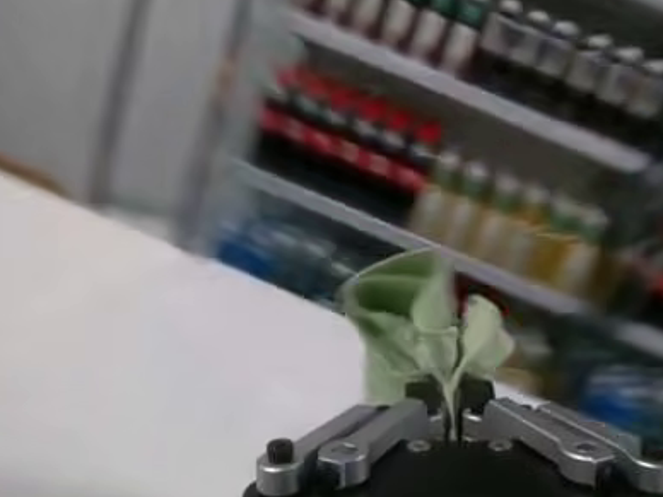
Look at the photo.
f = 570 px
Given point (231, 467) and point (11, 53), return the one closer to the camera. Reply in plain English.
point (231, 467)
Tell me the distance between the camera and point (62, 40). A rough figure will do. Reply in plain English.
Roughly 2.0 m.
depth from camera for point (209, 60)
A rough figure will do. Reply in plain English.
Point (209, 60) sits about 1.9 m away.
